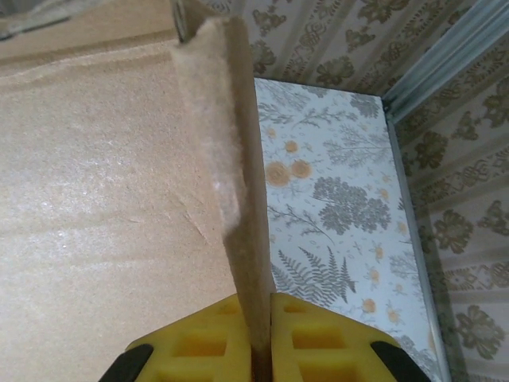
How far does the hand have to reach forward to get level with the brown cardboard box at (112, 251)?
Answer: 2.1 inches
How far do I shift left or right to line up with the brown cardboard box?
Answer: 2.8 inches left
